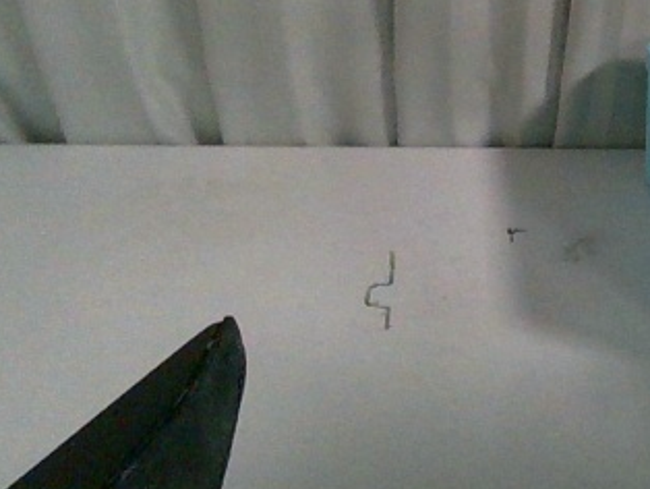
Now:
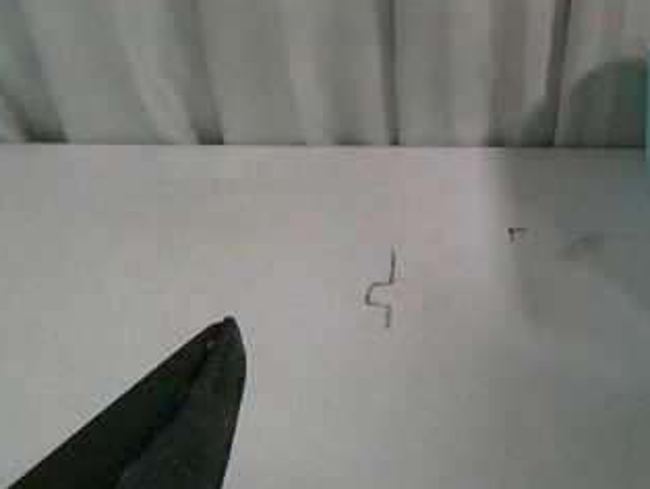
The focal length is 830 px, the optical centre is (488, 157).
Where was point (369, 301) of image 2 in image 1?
[368, 302]
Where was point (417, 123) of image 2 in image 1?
[416, 124]
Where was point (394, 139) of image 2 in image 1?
[393, 140]
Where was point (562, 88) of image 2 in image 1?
[561, 88]
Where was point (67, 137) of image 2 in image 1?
[66, 138]
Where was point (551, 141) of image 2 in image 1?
[550, 142]
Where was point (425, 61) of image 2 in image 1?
[424, 61]
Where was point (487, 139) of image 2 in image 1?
[487, 140]
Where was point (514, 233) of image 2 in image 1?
[513, 234]
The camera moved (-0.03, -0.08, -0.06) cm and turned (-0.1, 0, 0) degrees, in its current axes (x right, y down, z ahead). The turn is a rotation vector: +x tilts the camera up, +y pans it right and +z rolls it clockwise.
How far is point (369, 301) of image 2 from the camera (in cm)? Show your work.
Match in image 1: (368, 302)
Lens distortion: small
Without the rotation = (368, 302) rotated by (0.1, 0, 0) degrees = (368, 301)
Parallax in x = 368 − 369 = -1 px, too small to triangulate
Depth ≈ 49.3 cm
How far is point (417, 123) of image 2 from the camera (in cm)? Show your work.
Match in image 1: (416, 124)
Lens distortion: small
Without the rotation = (416, 124) rotated by (0.1, 0, 0) degrees = (416, 123)
Parallax in x = 416 − 417 = -1 px, too small to triangulate
Depth ≈ 62.5 cm
